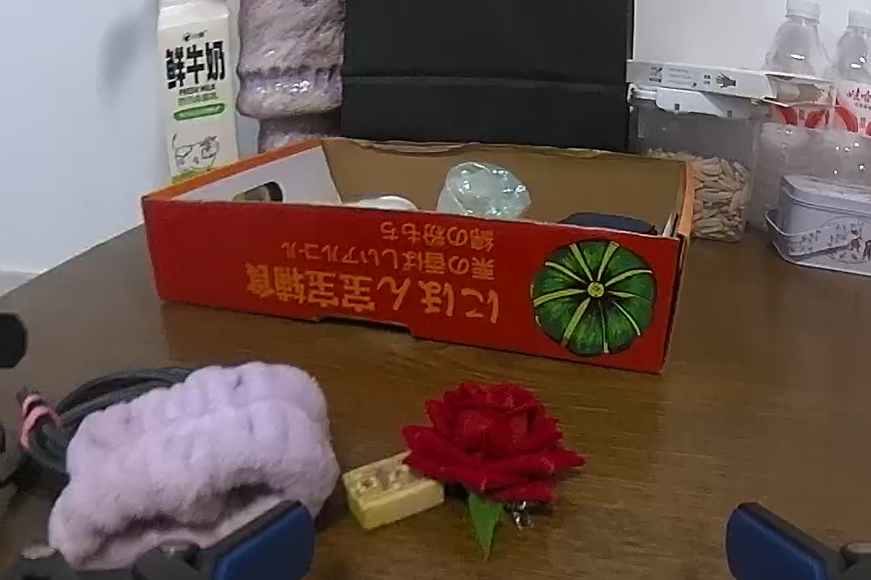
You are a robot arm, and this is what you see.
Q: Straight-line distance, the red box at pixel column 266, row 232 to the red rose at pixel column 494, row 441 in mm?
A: 200 mm
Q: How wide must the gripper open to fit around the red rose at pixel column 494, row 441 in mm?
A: 52 mm
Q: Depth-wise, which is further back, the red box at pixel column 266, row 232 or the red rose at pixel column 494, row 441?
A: the red box
